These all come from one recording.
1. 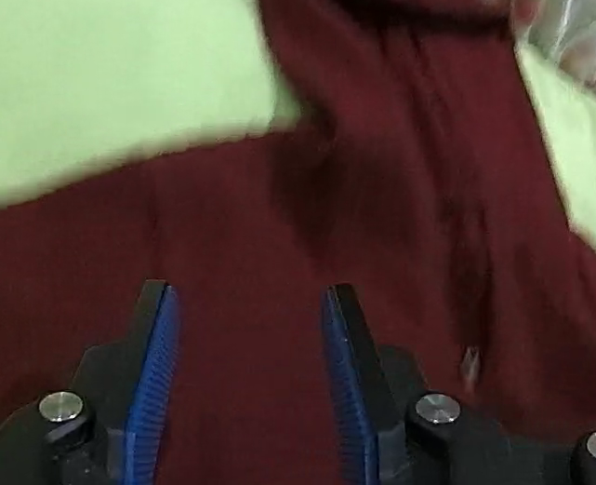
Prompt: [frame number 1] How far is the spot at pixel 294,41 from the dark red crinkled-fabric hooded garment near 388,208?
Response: The distance is about 9.3cm.

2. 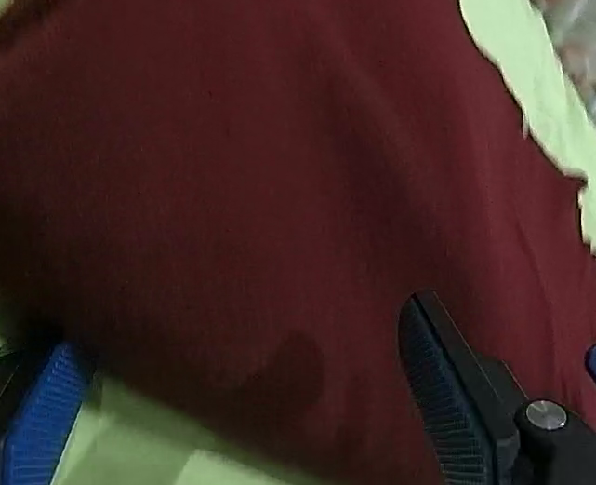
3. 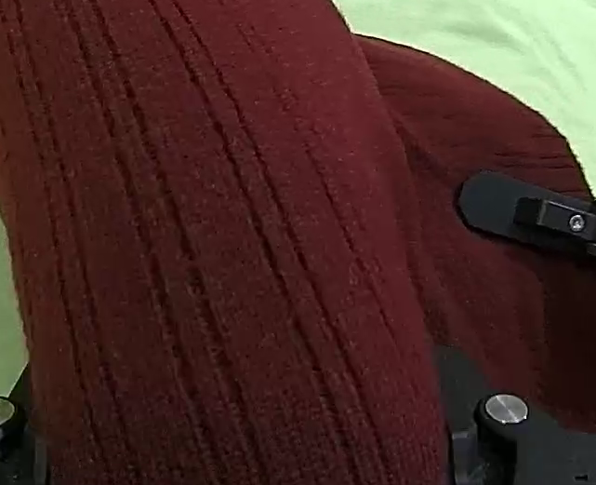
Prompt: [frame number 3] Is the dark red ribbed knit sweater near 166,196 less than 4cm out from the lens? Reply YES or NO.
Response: NO

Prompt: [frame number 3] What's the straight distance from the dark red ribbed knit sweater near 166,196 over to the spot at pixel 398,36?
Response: 36.5cm or so.

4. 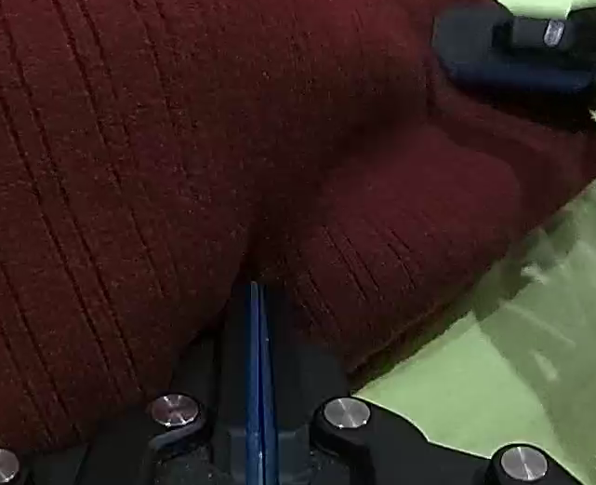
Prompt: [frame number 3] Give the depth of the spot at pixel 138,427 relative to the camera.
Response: The camera is 7.0cm from the spot at pixel 138,427.

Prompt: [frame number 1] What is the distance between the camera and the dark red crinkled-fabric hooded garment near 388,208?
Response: I'd estimate 25.5cm.

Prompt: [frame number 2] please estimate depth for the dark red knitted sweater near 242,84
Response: About 12.9cm.

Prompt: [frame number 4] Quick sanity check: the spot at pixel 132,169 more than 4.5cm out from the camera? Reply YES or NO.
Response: YES

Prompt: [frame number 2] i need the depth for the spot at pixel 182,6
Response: Somewhere near 11.9cm.

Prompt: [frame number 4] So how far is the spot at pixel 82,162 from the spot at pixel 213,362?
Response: Approximately 3.9cm.

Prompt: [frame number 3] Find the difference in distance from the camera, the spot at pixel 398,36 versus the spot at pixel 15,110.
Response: Roughly 31.3cm.

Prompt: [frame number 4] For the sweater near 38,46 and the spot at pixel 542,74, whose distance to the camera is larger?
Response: The spot at pixel 542,74 is deeper.

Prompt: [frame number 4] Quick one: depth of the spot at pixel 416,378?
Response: Roughly 15.4cm.

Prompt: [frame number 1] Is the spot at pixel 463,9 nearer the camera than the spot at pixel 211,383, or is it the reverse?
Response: The spot at pixel 211,383 is closer to the camera.

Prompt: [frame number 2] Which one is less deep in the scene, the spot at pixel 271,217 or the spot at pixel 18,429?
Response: That's the spot at pixel 18,429.

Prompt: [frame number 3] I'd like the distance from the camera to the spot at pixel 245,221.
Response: Roughly 7.9cm.

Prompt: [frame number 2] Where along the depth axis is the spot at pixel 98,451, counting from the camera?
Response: That's 10.6cm.

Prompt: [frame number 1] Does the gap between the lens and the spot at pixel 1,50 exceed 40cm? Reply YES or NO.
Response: NO

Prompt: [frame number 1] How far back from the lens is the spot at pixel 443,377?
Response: Its depth is about 25.8cm.

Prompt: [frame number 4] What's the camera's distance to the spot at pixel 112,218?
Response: The spot at pixel 112,218 sits about 8.7cm away.

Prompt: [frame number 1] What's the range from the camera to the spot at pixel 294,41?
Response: 26.7cm from the camera.

